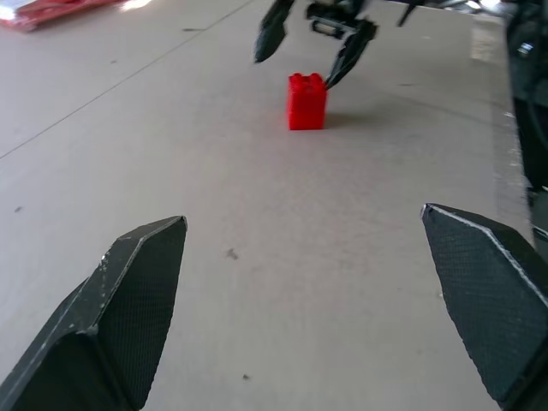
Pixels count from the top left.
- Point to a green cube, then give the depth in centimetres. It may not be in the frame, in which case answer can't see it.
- can't see it
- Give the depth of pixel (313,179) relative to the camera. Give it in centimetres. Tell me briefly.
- Pixel (313,179) lies at roughly 26.1 cm from the camera.
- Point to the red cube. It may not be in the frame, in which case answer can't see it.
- (306,101)
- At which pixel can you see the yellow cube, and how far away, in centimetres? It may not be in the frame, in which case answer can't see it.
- can't see it
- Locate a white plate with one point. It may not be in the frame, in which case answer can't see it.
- can't see it
